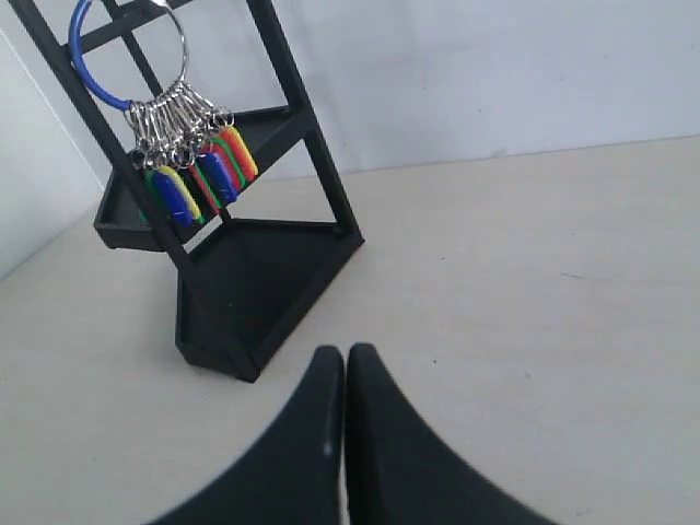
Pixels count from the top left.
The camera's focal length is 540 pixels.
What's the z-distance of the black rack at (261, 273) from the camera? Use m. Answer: about 0.644 metres
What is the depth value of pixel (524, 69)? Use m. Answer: about 0.626 metres
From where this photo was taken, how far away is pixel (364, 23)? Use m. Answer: about 0.670 metres
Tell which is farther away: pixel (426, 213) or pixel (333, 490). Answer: pixel (426, 213)
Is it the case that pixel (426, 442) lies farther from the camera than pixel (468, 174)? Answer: no
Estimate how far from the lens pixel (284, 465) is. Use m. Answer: about 0.072 metres
